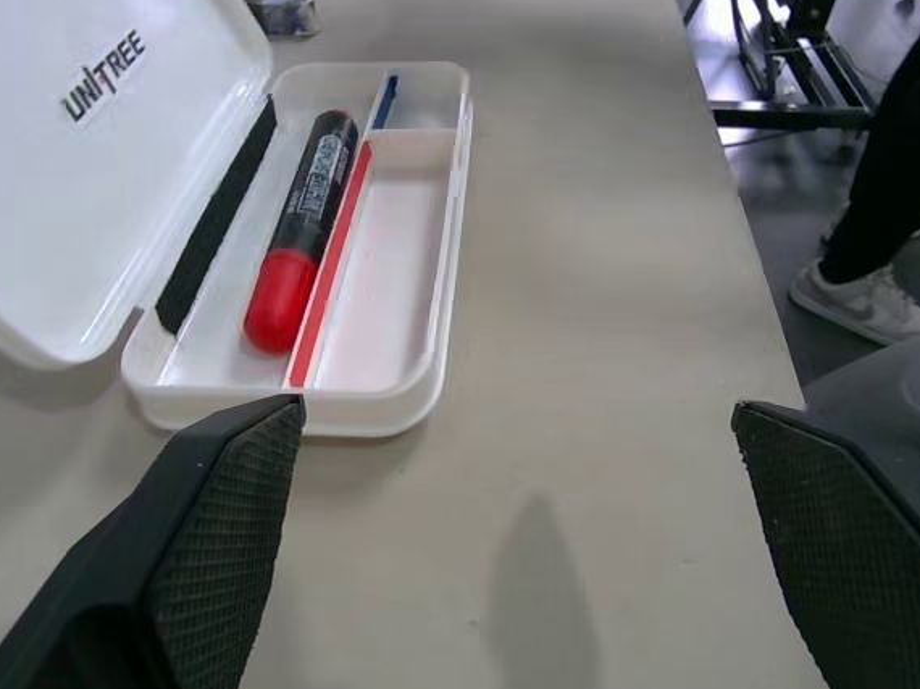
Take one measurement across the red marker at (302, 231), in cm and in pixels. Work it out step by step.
True span: about 1.6 cm
Endpoints: (278, 224), (327, 240)
Span in the image = sqrt((327 - 278)^2 + (240 - 224)^2) = 52 px
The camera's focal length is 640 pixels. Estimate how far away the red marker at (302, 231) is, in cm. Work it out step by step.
Distance from the camera = focal length * true span / span in the image = 640 * 1.6 / 52 = 19.7 cm
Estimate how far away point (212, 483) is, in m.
0.070
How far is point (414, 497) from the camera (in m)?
0.155
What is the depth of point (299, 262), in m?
0.182
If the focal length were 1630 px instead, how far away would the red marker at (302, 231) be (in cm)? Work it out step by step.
Distance from the camera = focal length * true span / span in the image = 1630 * 1.6 / 52 = 50.2 cm
